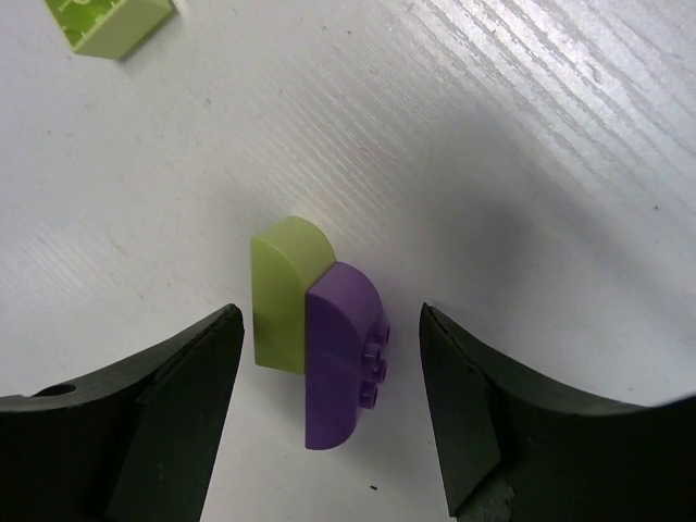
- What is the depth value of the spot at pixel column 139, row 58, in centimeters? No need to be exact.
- about 16 cm
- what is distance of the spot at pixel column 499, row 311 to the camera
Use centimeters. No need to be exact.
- about 15 cm
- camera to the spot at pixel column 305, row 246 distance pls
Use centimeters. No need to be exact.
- about 15 cm
